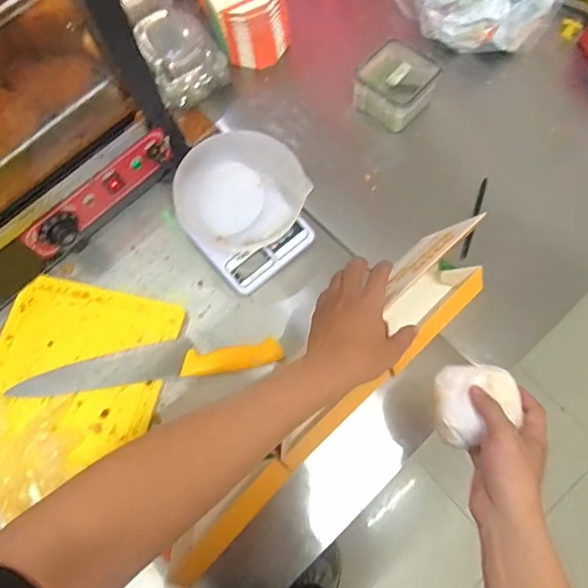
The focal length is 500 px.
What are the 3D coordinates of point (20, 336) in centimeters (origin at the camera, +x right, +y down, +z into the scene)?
(-37.8, 5.9, 69.6)

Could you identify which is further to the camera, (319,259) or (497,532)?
(319,259)

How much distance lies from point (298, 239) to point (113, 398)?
328 mm

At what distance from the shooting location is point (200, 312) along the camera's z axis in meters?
0.70

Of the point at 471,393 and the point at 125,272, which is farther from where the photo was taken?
the point at 125,272

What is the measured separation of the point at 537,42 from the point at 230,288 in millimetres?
624

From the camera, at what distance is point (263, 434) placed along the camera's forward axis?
14.98 inches

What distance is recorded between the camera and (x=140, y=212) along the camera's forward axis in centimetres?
76.2

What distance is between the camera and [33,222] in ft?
2.10

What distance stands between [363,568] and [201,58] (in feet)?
3.95

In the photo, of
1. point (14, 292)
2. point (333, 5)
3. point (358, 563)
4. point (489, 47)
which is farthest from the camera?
point (358, 563)

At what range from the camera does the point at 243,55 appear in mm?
812

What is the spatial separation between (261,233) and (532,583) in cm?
50.0

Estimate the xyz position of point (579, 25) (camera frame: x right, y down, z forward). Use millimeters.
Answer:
(468, -440, 827)

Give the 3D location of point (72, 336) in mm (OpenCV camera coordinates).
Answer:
(-302, 57, 688)

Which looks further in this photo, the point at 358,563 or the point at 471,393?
the point at 358,563

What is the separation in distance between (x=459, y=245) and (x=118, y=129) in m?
0.48

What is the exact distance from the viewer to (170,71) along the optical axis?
75.2cm

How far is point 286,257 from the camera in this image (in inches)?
28.12

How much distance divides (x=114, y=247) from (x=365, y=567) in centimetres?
102.2

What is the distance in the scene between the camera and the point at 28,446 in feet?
2.05

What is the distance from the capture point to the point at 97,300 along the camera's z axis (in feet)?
2.32

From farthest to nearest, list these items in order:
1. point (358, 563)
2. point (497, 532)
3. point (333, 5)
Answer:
1. point (358, 563)
2. point (333, 5)
3. point (497, 532)
